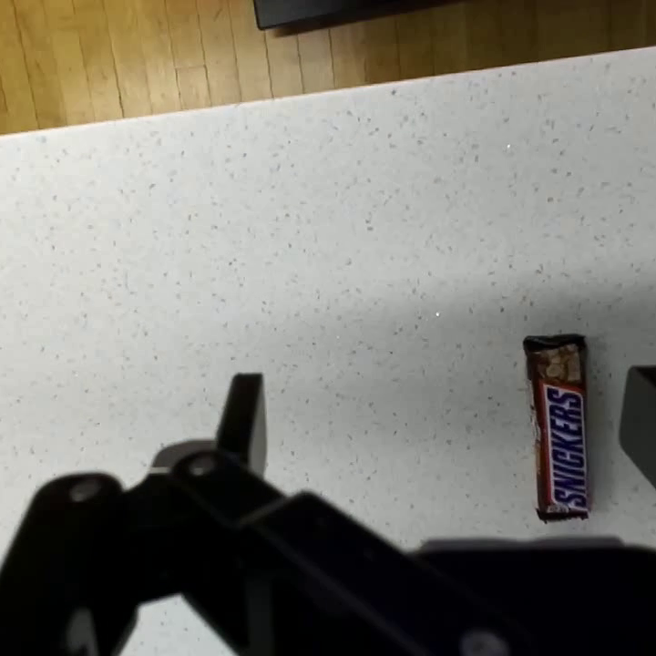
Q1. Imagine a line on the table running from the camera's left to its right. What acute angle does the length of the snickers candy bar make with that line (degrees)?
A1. 83

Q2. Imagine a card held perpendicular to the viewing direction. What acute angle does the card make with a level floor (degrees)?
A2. 17

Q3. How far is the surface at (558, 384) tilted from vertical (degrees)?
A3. 83

